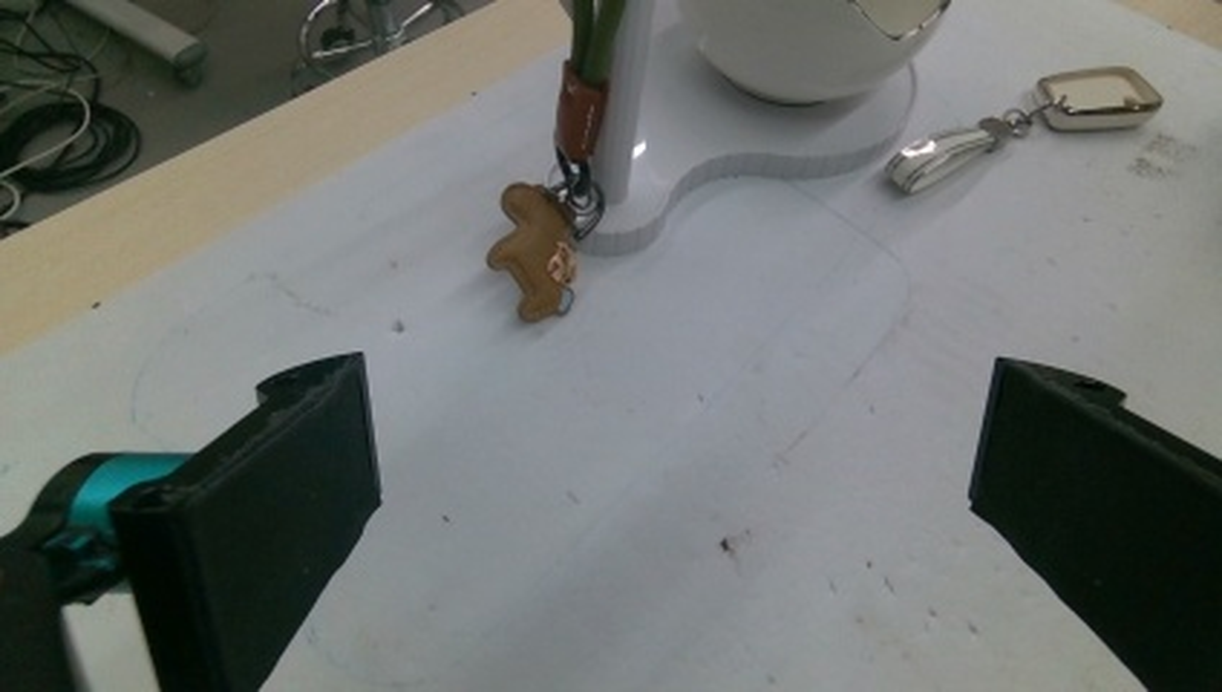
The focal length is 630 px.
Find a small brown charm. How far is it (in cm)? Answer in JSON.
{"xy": [531, 252], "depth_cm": 25.8}
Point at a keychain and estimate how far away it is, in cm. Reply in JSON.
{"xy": [1087, 99], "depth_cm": 36.0}
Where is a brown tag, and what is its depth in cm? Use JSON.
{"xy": [583, 99], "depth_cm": 22.5}
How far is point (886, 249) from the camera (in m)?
0.303
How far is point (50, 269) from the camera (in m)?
0.288
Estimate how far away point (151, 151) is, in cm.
116.3
